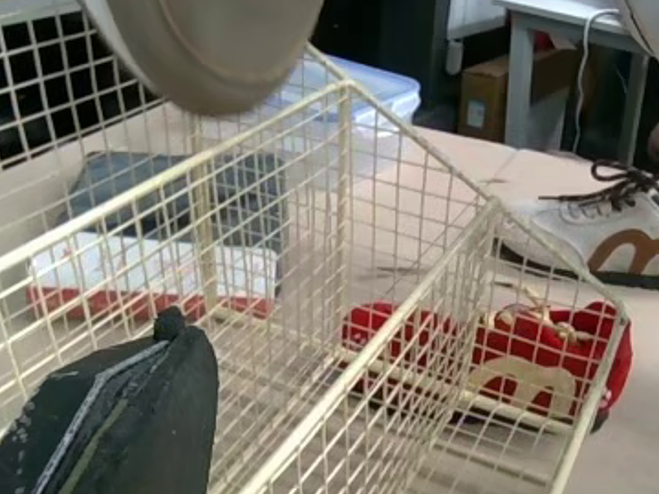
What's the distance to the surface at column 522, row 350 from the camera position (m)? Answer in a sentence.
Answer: The distance between the lens and the surface at column 522, row 350 is 0.364 m.
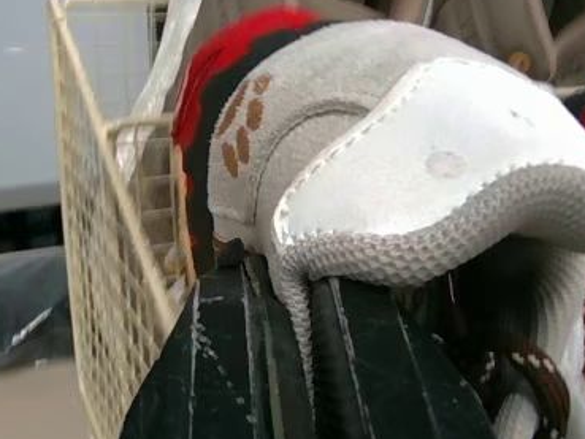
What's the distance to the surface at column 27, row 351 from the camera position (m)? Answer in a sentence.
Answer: The distance between the lens and the surface at column 27, row 351 is 0.385 m.
